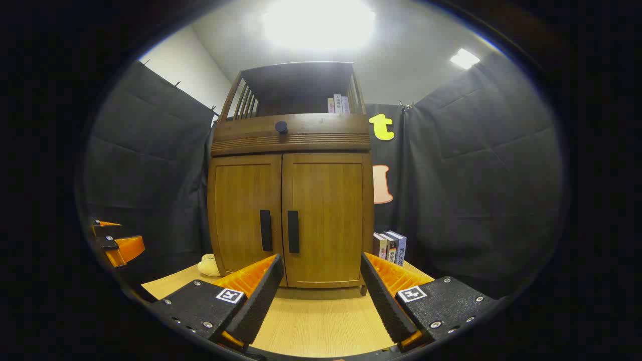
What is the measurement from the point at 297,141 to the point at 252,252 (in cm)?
45.1

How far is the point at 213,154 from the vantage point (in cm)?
48.9

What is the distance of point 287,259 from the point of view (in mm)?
467

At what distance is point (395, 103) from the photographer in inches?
55.28

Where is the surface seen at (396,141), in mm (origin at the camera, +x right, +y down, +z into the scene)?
(683, -442, 1307)

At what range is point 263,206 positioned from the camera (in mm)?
475

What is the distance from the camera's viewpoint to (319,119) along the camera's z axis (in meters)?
0.50

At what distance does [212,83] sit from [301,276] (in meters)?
2.25

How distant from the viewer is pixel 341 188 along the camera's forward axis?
47.6cm

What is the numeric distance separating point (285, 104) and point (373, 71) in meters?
1.42

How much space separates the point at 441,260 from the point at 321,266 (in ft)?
2.31

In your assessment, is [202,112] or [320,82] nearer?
[320,82]

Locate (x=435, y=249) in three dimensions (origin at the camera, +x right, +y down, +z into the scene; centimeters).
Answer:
(65.4, 42.7, 68.9)

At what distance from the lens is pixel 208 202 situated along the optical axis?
1.567 ft

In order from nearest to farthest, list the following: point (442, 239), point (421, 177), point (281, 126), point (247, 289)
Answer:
point (247, 289)
point (281, 126)
point (442, 239)
point (421, 177)

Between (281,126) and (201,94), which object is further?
(201,94)

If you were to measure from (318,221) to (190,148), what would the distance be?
1266 millimetres

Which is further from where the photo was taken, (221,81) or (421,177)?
(221,81)

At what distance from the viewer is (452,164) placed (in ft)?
2.21

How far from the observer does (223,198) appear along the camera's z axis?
1.570ft

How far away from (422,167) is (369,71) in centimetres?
156.5

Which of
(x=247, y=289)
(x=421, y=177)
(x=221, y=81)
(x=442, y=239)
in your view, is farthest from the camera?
(x=221, y=81)

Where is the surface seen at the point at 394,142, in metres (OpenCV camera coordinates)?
(0.671, -0.439, 1.338)
